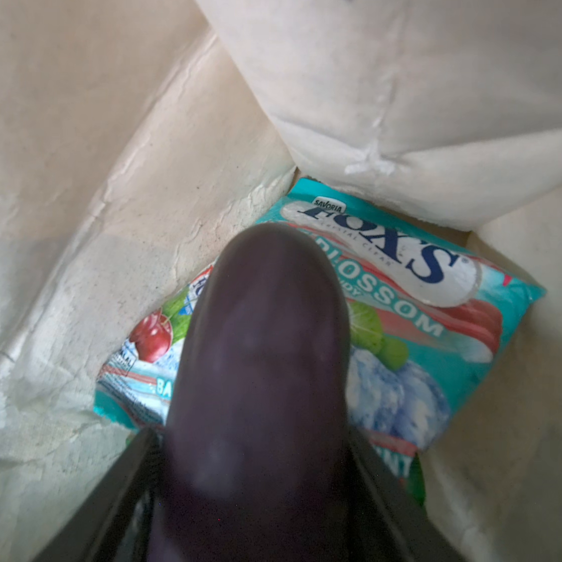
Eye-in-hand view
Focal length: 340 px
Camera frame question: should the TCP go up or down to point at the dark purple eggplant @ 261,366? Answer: Up.
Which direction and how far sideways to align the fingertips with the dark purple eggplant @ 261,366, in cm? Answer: Right 0.4 cm.
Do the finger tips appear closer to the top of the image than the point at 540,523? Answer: Yes.
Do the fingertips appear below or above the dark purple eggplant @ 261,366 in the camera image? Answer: Below.
